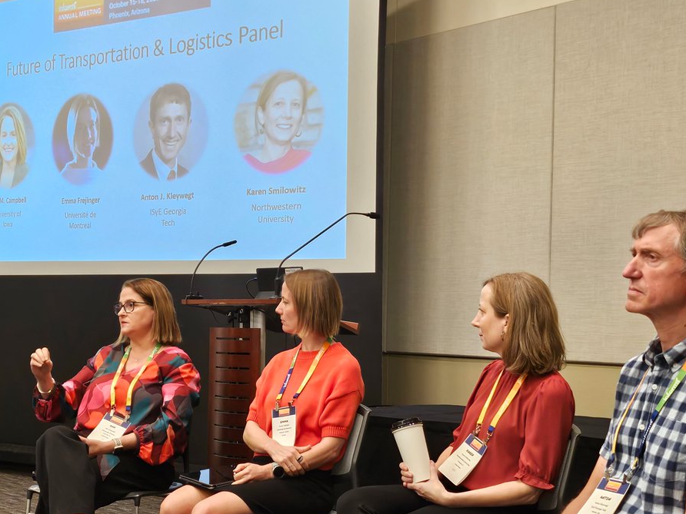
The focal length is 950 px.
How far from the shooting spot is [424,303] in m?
5.23

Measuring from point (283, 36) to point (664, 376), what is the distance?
150 inches

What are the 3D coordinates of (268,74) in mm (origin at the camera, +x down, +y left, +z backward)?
(-1030, 421, -5395)

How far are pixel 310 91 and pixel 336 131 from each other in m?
0.30

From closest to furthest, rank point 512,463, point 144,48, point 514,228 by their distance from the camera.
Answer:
point 512,463 → point 514,228 → point 144,48

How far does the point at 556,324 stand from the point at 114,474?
1562 mm

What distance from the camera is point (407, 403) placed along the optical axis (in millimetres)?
5310

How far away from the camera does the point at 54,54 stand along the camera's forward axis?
20.3 ft

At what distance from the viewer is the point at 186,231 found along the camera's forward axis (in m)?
5.60

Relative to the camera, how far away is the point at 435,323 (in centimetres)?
519

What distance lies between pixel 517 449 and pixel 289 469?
755mm

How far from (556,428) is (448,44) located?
327 cm

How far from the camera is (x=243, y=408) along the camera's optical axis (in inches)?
137

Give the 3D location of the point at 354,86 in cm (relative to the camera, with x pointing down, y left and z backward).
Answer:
(-90, -6, -505)

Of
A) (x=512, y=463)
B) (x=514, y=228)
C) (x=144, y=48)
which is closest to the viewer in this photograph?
(x=512, y=463)

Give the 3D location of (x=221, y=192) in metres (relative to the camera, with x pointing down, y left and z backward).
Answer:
(-0.37, 0.70, -5.49)

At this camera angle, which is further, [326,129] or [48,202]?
[48,202]

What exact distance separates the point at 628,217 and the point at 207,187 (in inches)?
93.5

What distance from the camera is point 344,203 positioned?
198 inches

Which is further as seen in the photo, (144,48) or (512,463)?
(144,48)

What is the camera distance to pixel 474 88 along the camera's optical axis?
201 inches

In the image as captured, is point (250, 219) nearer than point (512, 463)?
No

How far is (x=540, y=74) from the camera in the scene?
15.9ft
